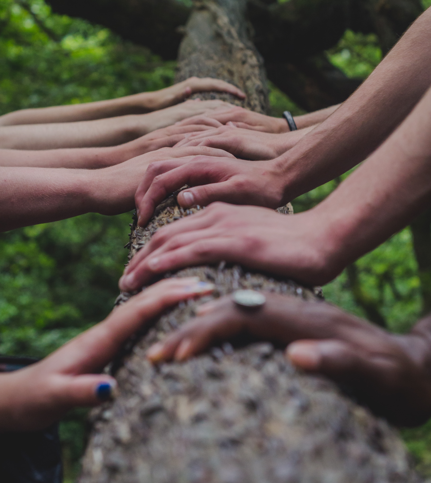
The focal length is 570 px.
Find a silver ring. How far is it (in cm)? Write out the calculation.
Location: (249, 298)
Edge pixels: (232, 296), (266, 301)
Span in the image = √((266 − 232)² + (301 − 296)²) = 34 px
Physical span ≈ 2.2 cm
Distance = focal length × physical span / span in the image = 570 × 2.2 / 34 = 36.9 cm
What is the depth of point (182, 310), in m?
0.40
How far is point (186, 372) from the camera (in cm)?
35.0
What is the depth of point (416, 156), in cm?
40.9
